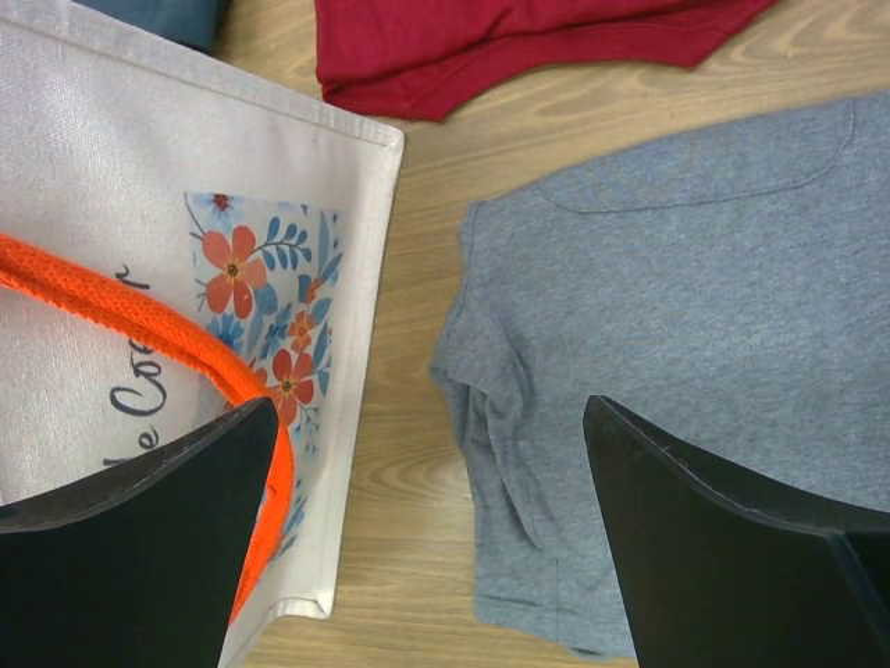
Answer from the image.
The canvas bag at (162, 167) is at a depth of 200 mm.
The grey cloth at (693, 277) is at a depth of 270 mm.
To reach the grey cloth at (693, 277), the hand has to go right.
